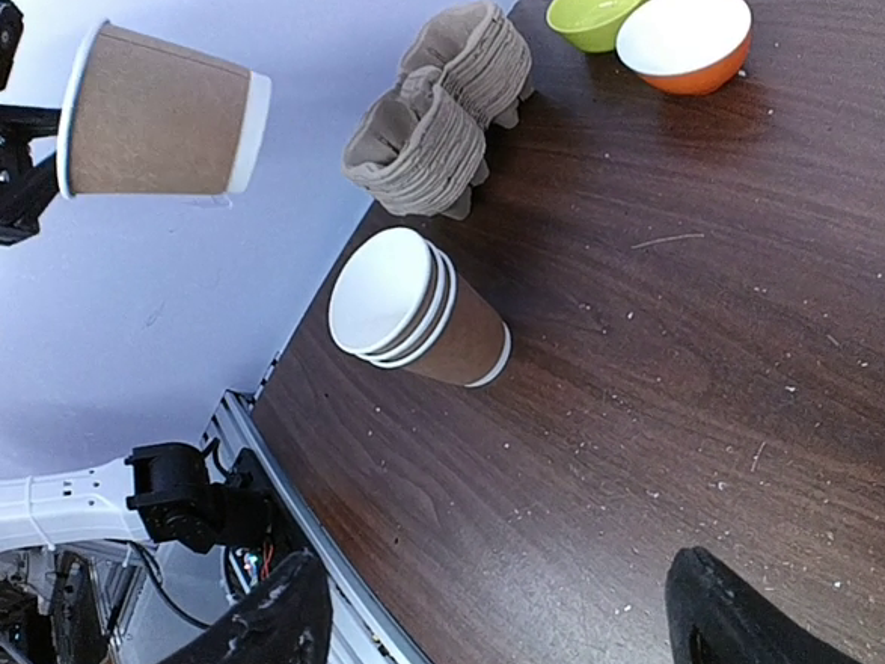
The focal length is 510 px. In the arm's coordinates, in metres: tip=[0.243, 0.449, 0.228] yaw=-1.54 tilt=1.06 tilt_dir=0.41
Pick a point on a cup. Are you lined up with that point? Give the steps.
Cup: pixel (162, 116)
Going straight down, the gripper lands at: (707, 565)
Offset right in the picture ~ -0.114 m
Offset up in the picture ~ 0.159 m
Picture right, in the arm's axes = (cos(yaw), sin(yaw)) = (cos(-1.54), sin(-1.54)) = (0.031, -1.000)
Picture up, in the arm's axes = (-sin(yaw), cos(yaw)) = (1.000, 0.031)
Move = offset right * picture right + offset up * picture up = -0.114 * (0.031, -1.000) + 0.159 * (1.000, 0.031) = (0.155, 0.119) m
Goal = tip + move = (0.243, 0.449) + (0.155, 0.119) = (0.398, 0.568) m
Length of the move = sqrt(0.155**2 + 0.119**2) = 0.195 m
Lined up (within 0.02 m)? 0.195 >= 0.02, so no
